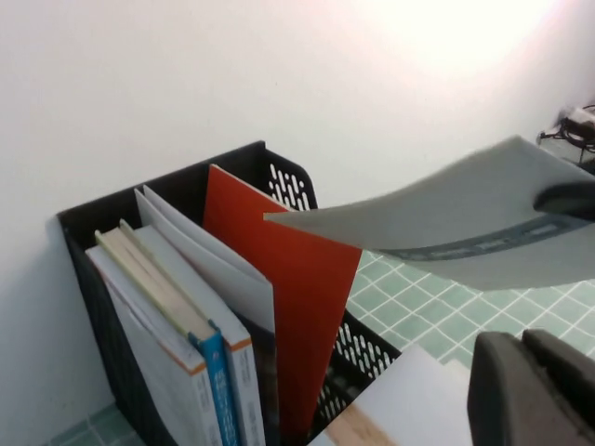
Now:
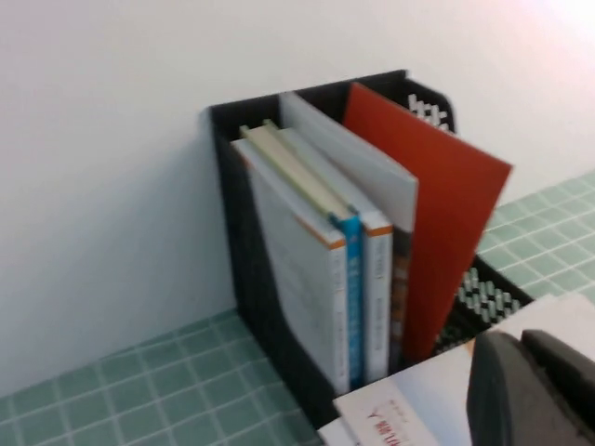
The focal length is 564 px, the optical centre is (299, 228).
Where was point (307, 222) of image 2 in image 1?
[166, 345]
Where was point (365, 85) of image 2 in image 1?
[223, 167]
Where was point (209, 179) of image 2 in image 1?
[67, 282]
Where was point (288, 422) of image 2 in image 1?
out of view
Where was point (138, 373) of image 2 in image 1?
out of view
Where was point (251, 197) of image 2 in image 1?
[111, 306]
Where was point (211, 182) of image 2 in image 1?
[69, 284]
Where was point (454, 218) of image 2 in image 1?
[318, 302]
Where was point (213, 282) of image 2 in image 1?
[86, 381]
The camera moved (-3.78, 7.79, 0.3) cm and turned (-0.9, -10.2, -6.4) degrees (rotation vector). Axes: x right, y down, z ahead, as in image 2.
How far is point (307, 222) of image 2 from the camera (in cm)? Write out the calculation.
In image 1: (166, 345)
Lens distortion: small
Corrected for the turn = (166, 345) rotated by (0.9, 10.2, 6.4) degrees = (258, 323)
Shift in y = 323 - 222 = 101 px
Pixels from centre = 323 - 228 = 95 px
Depth = (focal length * move down - pixels from centre * move ahead) / shift = (564 * 7.79 - 95 * 0.3) / 101 = (4393.56 - 28.5) / 101 = 4365.06 / 101 = 43.2 cm
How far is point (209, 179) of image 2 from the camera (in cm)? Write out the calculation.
In image 1: (67, 282)
Lens distortion: small
Corrected for the turn = (67, 282) rotated by (0.9, 10.2, 6.4) degrees = (174, 251)
Shift in y = 251 - 179 = 72 px
Pixels from centre = 251 - 228 = 23 px
Depth = (focal length * move down - pixels from centre * move ahead) / shift = (564 * 7.79 - 23 * 0.3) / 72 = (4393.56 - 6.9) / 72 = 4386.66 / 72 = 60.9 cm
